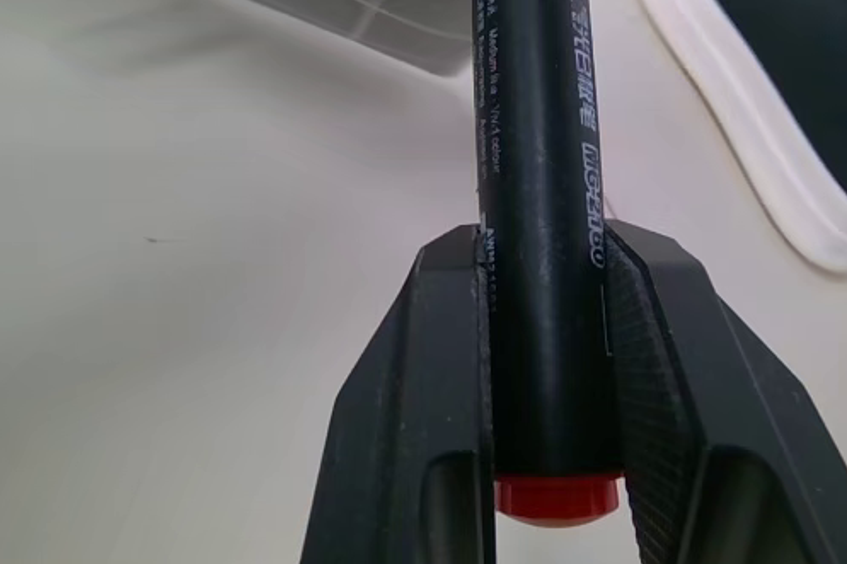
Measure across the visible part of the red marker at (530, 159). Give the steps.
True size ~ 1.7 cm
Endpoints: (477, 163), (598, 156)
Apparent size = sqrt((598 - 477)**2 + (163 - 156)**2) = 121 px
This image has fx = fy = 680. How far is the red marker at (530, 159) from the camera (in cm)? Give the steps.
Depth = focal length * true size / apparent size = 680 * 1.7 / 121 = 9.6 cm
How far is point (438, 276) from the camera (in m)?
0.076
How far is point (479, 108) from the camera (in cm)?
10.0
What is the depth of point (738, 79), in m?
0.341
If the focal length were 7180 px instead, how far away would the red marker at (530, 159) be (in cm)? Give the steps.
Depth = focal length * true size / apparent size = 7180 * 1.7 / 121 = 100.9 cm
